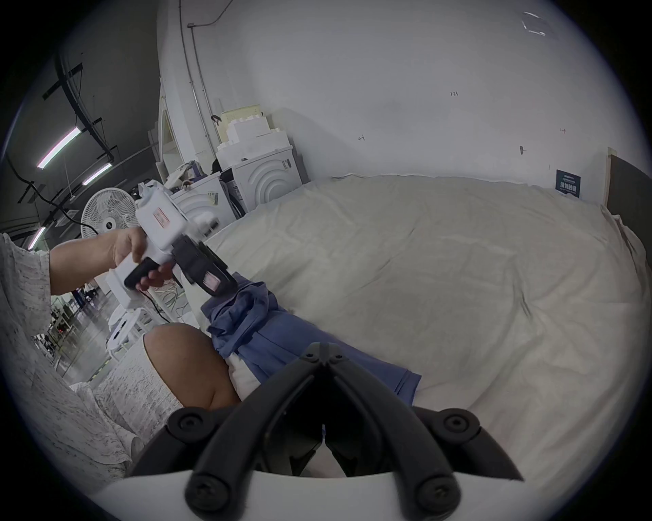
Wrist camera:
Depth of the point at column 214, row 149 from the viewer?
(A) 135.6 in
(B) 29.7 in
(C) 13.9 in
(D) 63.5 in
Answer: D
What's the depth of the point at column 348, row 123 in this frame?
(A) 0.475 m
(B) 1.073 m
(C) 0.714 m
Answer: B
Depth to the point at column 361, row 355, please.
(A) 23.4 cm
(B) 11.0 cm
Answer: A
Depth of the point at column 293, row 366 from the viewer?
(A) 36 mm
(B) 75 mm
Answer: B
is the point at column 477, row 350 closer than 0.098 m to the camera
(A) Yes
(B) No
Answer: B
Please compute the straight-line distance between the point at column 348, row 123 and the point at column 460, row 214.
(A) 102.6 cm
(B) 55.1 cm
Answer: A
